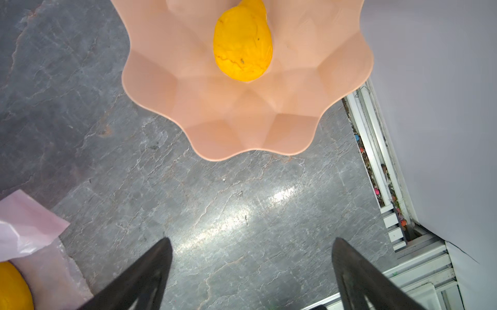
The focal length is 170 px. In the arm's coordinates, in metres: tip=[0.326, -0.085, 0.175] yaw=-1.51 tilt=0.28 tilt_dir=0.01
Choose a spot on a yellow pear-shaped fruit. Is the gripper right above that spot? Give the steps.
Yellow pear-shaped fruit: at (242, 33)
Going straight down, the gripper lands at: (247, 163)
Offset right in the image ≈ -0.005 m
Offset up in the image ≈ 0.137 m
Image right, in the arm's axes = (cos(yaw), sin(yaw)) = (cos(-1.51), sin(-1.51)) = (0.061, -0.998)
Image up, in the arm's axes = (-sin(yaw), cos(yaw)) = (0.998, 0.061)
Move = offset right × image right + offset up × image up = -0.005 × (0.061, -0.998) + 0.137 × (0.998, 0.061) = (0.136, 0.013) m
Target = tip + move = (0.326, -0.085) + (0.136, 0.013) = (0.462, -0.072) m
Length of the move = √(0.136² + 0.013²) = 0.137 m
Lined up (within 0.02 m)? 0.137 ≥ 0.02, so no
